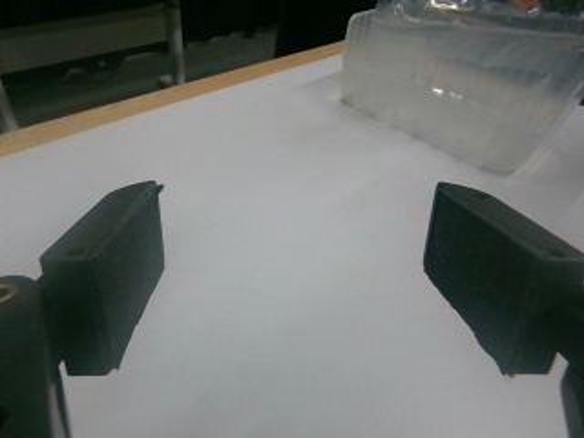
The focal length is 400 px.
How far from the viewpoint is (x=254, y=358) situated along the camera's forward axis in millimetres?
220

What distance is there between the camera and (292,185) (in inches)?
13.64

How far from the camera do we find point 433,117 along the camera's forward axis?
0.408m

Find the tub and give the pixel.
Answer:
[475,90]

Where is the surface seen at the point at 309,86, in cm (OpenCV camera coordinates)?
(2.2, -17.0, 51.2)

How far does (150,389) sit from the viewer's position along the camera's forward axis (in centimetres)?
19.9

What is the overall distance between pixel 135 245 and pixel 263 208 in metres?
0.234

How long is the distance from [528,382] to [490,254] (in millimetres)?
188

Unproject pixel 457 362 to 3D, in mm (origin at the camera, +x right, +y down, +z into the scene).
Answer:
(95, 83, 233)

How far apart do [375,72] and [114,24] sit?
4.995 feet

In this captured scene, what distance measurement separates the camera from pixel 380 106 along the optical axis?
17.47 inches

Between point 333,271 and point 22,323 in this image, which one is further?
point 333,271

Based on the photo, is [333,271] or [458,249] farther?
[333,271]

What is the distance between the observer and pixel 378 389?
0.705 ft

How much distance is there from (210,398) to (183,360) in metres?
0.027

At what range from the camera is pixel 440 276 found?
10.4 cm

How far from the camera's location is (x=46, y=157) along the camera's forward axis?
33.8 centimetres

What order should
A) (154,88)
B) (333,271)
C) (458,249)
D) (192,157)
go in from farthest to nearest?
(154,88) > (192,157) > (333,271) > (458,249)
